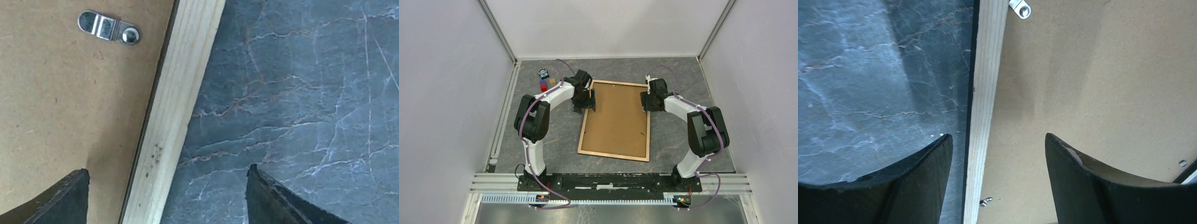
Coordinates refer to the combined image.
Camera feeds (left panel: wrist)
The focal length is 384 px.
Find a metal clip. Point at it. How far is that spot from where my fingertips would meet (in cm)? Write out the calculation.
Where the fingertips would meet: at (167, 177), depth ≈ 15.0 cm
Metal clip: at (108, 25), depth ≈ 13.9 cm
Ahead = object depth - fingertip depth = 13.9 - 15.0 = -1.1 cm
Right of the fingertips ≈ -2.1 cm
Down from the fingertips ≈ -5.6 cm
Distance = √(ahead² + right² + down²) = √((-1.1)² + (-2.1)² + (-5.6)²) = 6.1 cm
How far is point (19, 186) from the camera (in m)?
0.160
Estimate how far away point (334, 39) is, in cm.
15.4
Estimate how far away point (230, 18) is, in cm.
15.0
